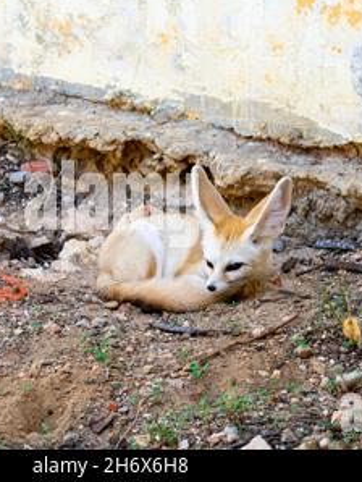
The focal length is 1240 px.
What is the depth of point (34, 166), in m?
6.54
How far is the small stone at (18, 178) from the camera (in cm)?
650.0
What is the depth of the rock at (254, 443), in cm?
414.8
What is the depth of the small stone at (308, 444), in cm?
415.2
